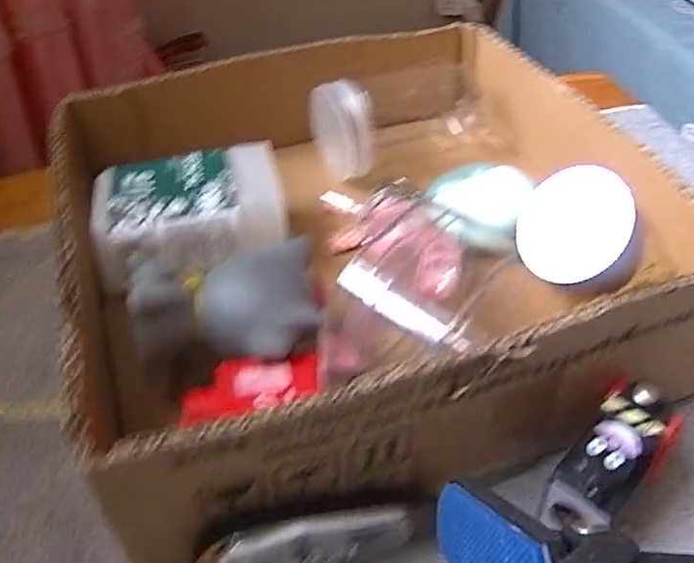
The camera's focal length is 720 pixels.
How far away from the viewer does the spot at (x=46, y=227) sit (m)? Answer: 0.380 m
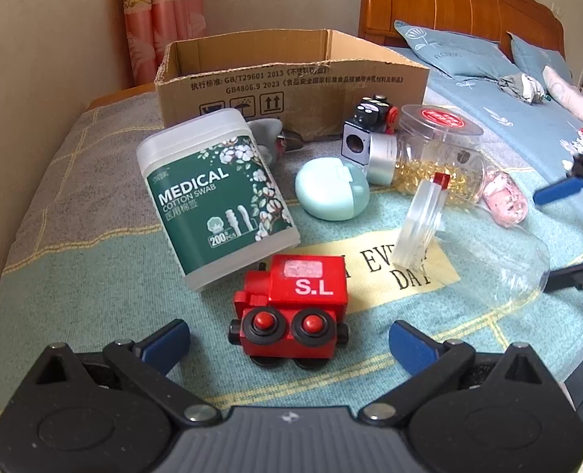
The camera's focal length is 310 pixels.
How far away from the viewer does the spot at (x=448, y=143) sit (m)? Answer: 0.225 m
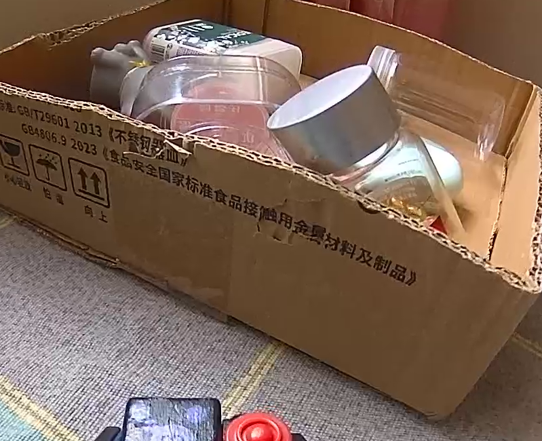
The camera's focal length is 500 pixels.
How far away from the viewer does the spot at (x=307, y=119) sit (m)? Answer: 0.144 m
